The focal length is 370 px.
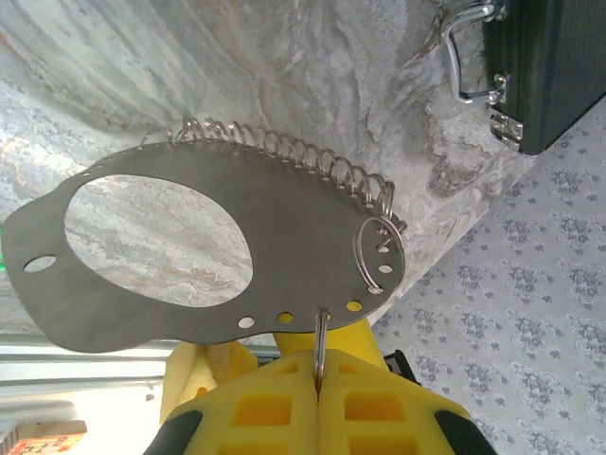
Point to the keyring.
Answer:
(294, 213)

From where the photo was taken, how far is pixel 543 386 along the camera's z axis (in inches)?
22.18

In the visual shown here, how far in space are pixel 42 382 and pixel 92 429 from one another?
0.117 m

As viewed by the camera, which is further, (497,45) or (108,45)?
(497,45)

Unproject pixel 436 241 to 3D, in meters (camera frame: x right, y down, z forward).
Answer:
(0.196, 0.020, 0.563)

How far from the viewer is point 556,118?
354 mm

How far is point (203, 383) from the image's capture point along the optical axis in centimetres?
10.0

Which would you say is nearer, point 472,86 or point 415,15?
point 415,15

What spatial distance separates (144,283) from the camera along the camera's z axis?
0.953 feet

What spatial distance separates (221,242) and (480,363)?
519 millimetres

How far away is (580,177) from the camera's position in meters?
0.623

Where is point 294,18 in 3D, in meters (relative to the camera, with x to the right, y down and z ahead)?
(-0.008, -0.124, 0.219)

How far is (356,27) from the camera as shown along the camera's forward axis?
24.6 centimetres

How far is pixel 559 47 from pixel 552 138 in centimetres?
13.1

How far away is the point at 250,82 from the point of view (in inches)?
9.08

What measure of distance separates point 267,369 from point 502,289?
0.654 metres

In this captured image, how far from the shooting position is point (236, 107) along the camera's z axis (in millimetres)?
236

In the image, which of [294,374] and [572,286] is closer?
[294,374]
